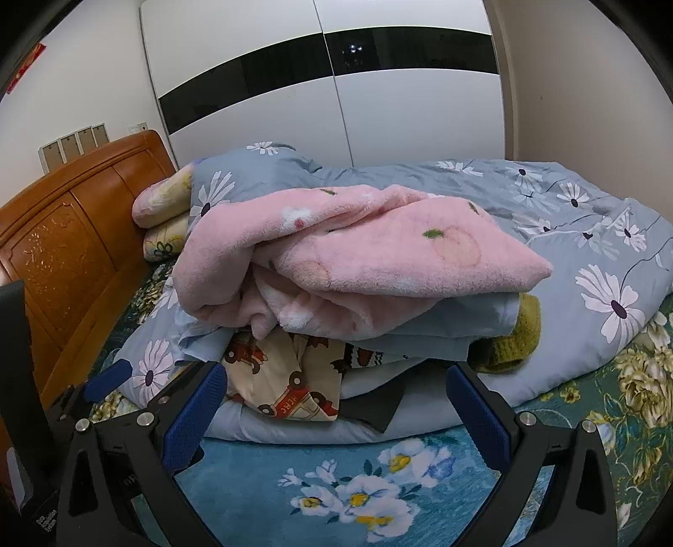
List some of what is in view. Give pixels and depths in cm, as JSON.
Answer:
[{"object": "pink fleece garment", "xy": [378, 253], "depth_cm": 20.1}]

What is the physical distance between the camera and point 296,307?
23.7 cm

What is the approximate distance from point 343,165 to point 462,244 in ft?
4.637

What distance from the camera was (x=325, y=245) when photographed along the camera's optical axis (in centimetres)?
21.6

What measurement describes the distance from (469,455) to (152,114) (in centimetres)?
215.9

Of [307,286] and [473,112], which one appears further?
[473,112]

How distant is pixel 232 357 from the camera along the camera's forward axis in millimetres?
310

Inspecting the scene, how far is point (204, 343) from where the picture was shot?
30.8 centimetres

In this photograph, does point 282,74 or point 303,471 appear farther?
point 282,74

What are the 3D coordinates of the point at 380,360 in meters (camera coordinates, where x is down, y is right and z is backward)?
(0.080, 0.049, -0.270)

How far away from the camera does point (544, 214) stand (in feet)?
1.802

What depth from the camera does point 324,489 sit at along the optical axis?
260 millimetres

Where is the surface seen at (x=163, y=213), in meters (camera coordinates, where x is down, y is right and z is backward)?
(-0.276, -0.642, -0.779)

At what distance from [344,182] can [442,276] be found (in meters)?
0.903

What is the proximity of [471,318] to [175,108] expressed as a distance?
1.865 meters

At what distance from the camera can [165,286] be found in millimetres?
601

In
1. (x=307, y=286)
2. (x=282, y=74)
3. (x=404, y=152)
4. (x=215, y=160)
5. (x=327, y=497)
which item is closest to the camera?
(x=307, y=286)

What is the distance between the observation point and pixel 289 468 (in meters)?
0.291
